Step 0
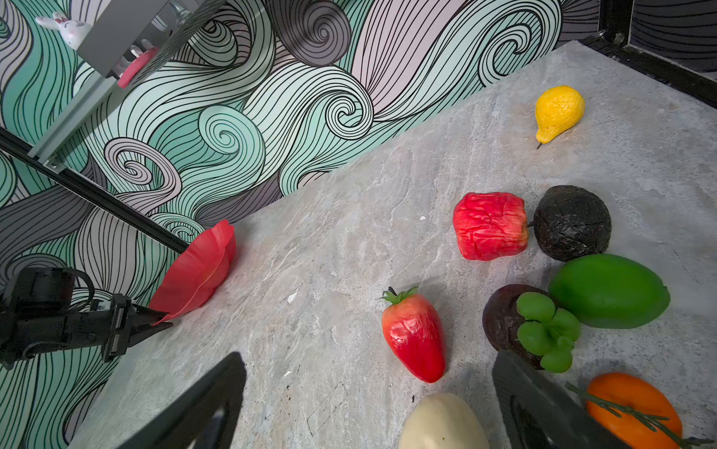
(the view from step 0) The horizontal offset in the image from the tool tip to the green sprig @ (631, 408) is 0.155 m right.
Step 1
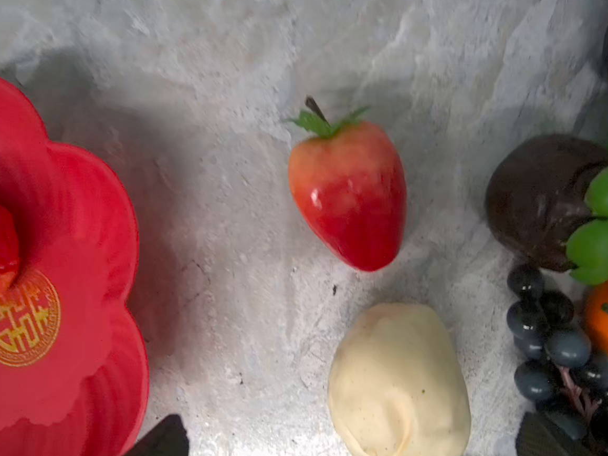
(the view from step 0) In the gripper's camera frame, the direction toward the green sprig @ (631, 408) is down.
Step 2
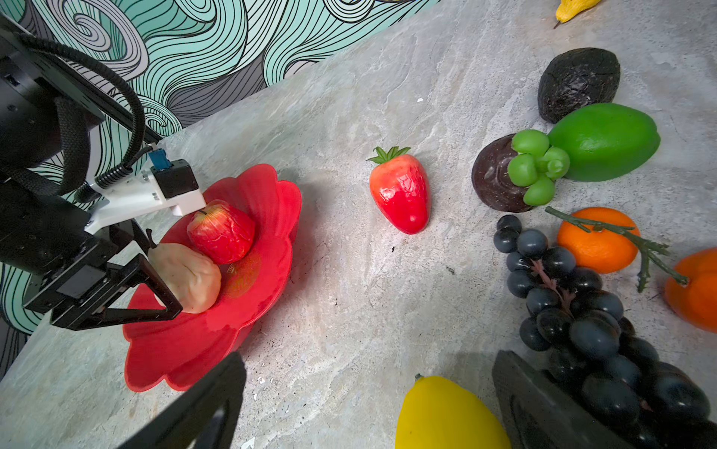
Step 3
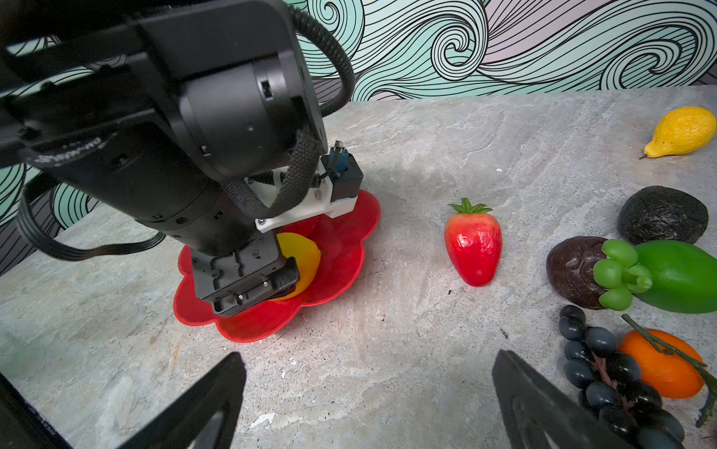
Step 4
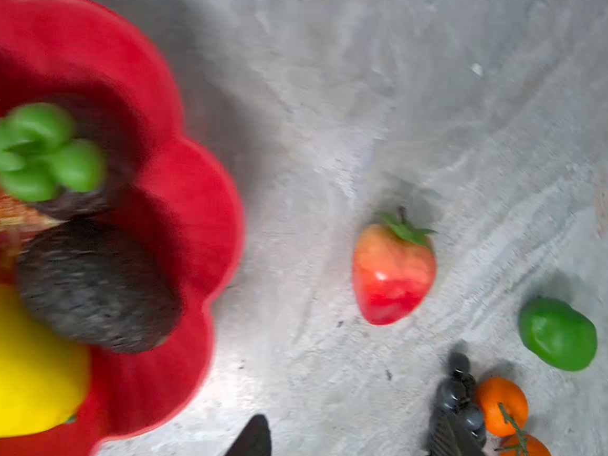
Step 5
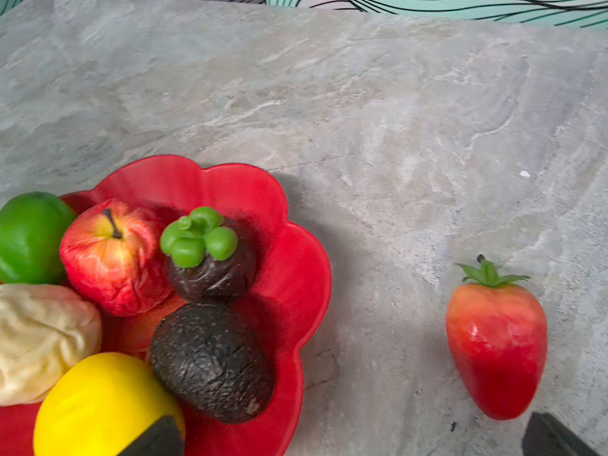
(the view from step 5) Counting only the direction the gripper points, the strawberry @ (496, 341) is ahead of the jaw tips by 0.090 m.
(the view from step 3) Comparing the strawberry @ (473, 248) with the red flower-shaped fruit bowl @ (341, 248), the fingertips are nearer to the strawberry.
